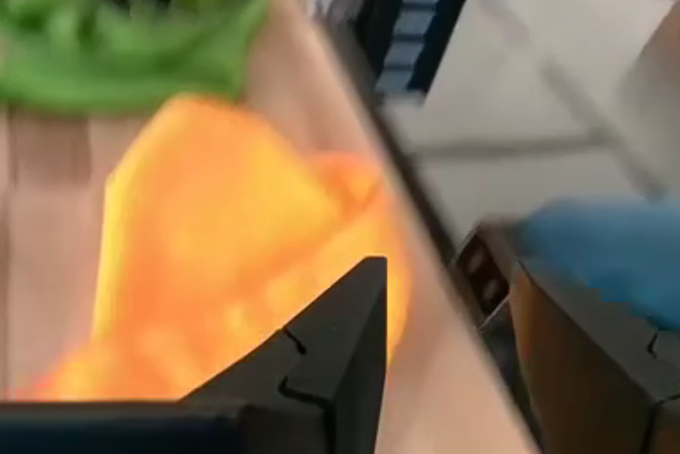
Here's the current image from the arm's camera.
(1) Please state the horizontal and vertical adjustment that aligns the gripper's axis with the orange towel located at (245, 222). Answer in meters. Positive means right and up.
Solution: [-0.085, -0.052]
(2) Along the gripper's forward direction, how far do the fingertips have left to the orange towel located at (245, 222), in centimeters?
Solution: 14.8
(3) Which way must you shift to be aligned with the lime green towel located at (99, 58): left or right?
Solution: left
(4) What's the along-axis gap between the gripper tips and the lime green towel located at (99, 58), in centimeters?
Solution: 25.8
